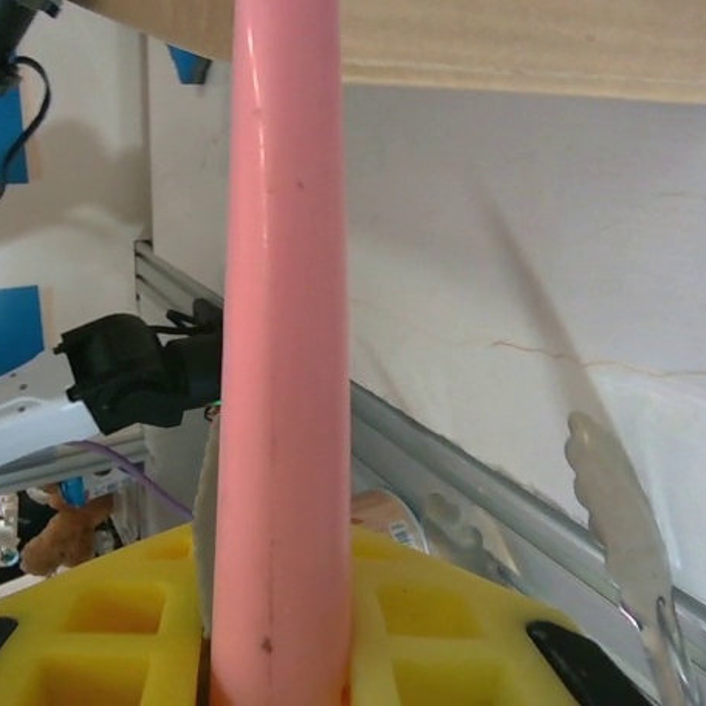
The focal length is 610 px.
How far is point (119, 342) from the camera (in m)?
0.465
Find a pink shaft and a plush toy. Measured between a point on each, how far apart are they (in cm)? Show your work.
Pink shaft: pixel (282, 629), depth ≈ 5.6 cm
Plush toy: pixel (65, 544), depth ≈ 104.5 cm
Difference in the image plane ≈ 47.9 cm
Depth difference = 104.5 - 5.6 = 98.9 cm
Straight-line distance = √(difference in the image plane² + depth difference²) = √(47.9² + 98.9²) = 109.9 cm
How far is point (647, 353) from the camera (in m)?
0.230
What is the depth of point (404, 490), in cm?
37.4
